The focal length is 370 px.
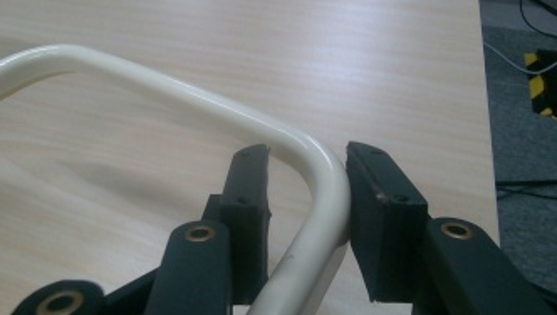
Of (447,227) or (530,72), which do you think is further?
(530,72)

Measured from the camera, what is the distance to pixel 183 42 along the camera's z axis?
278mm

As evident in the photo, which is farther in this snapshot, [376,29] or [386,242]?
[376,29]

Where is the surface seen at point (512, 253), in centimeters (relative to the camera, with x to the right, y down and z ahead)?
(56.6, 23.3, 89.3)

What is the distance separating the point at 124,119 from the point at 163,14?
130 millimetres

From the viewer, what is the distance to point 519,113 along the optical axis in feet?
3.86

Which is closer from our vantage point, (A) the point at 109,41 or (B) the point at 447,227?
(B) the point at 447,227

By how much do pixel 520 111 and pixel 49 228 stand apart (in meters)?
1.36

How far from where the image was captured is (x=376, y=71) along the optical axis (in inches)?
9.77

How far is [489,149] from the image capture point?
0.660ft

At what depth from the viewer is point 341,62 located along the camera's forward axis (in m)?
0.26

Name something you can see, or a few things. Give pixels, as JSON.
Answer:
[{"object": "ring", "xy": [170, 87]}]

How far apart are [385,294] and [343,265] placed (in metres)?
0.09

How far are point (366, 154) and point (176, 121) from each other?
6.18 inches

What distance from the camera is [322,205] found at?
88mm

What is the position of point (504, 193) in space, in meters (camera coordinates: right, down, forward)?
(0.612, 0.097, 0.997)

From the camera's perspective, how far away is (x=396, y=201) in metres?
0.07

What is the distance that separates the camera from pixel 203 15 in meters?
0.30
